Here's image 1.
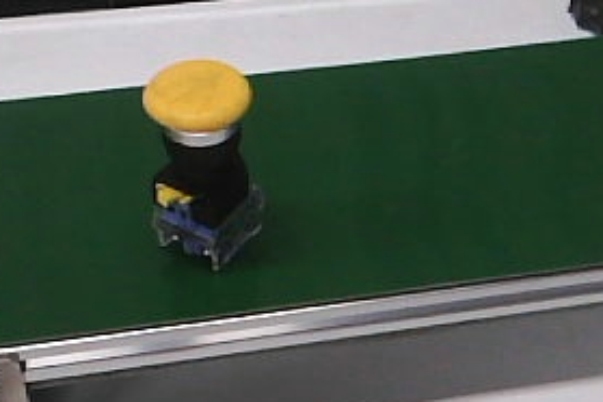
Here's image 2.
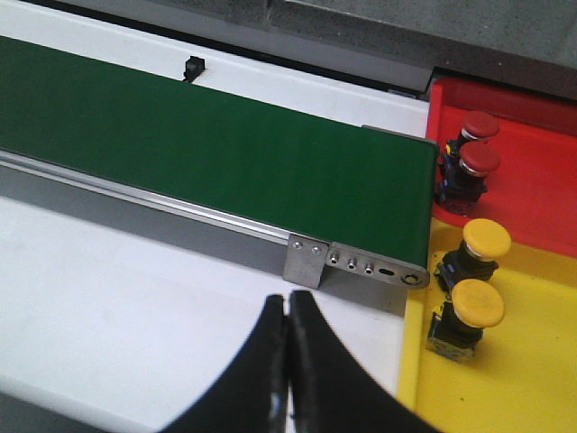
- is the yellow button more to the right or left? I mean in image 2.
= right
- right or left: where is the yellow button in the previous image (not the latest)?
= left
